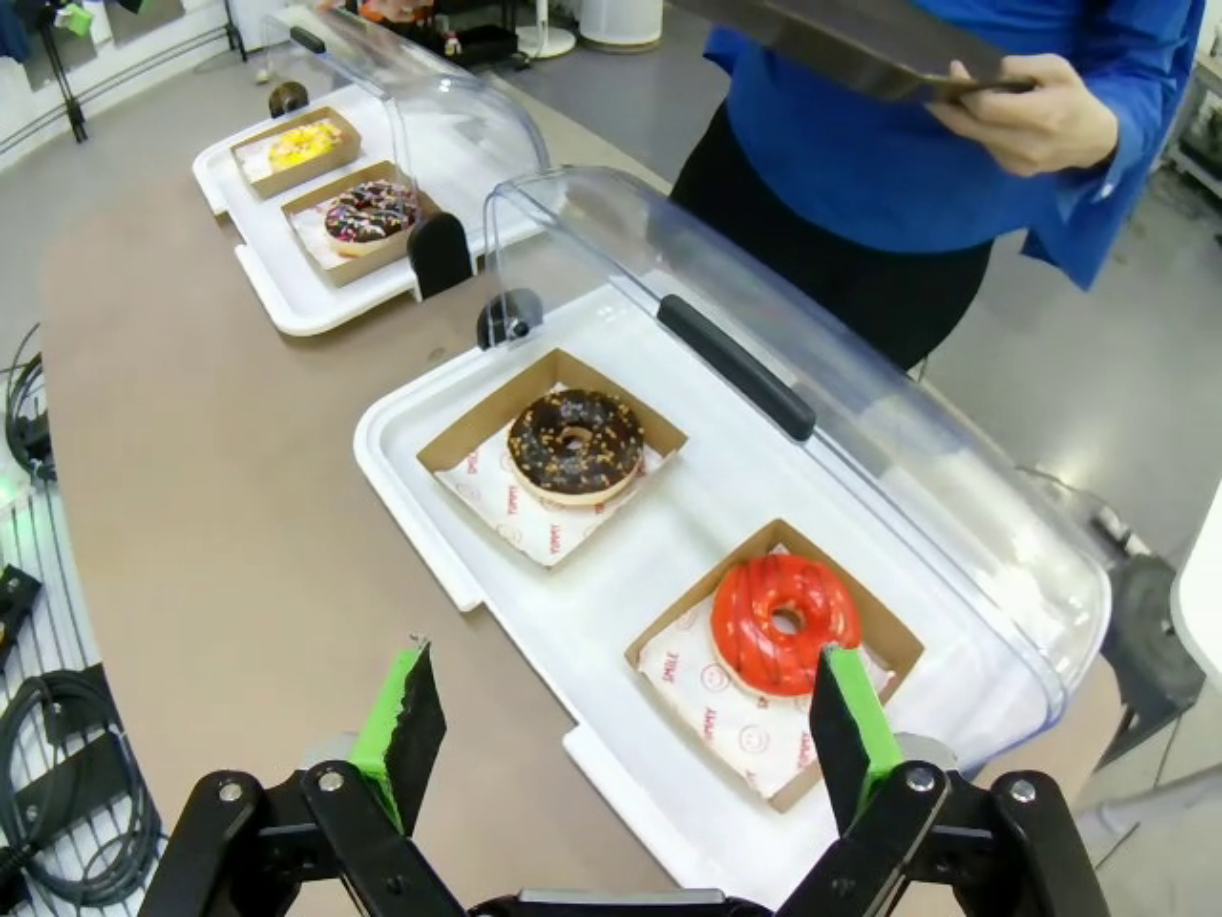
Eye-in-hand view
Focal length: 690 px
Looking at the red glazed donut @ (787, 587) and the chocolate donut @ (579, 440), what sits nearer the lens is the red glazed donut.
Side to side, the width of the chocolate donut @ (579, 440) is about 3.6 in.
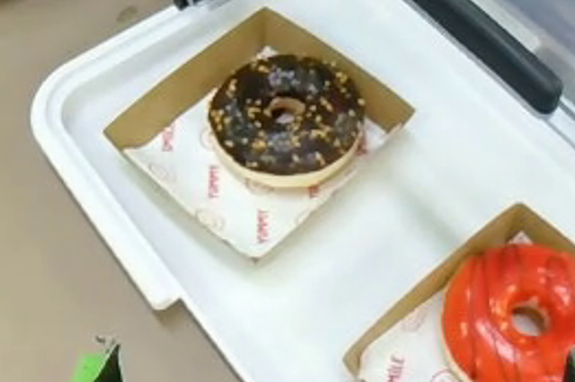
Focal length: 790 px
Looking at the chocolate donut @ (290, 113) and the red glazed donut @ (530, 282), what sits nearer the lens is the red glazed donut.
